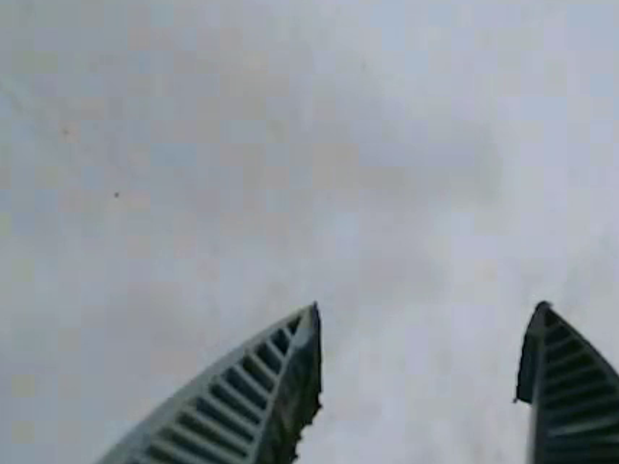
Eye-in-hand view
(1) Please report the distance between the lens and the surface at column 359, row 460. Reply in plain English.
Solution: From the lens, the surface at column 359, row 460 is about 6.3 in away.
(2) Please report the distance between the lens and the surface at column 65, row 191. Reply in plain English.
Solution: From the lens, the surface at column 65, row 191 is about 6.2 in away.
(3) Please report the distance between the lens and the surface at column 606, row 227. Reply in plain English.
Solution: From the lens, the surface at column 606, row 227 is about 6.4 in away.
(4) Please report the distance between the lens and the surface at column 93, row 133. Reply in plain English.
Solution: From the lens, the surface at column 93, row 133 is about 6.2 in away.
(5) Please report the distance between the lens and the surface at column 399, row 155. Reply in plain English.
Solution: From the lens, the surface at column 399, row 155 is about 6.3 in away.
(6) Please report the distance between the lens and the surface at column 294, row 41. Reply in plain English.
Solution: From the lens, the surface at column 294, row 41 is about 6.3 in away.
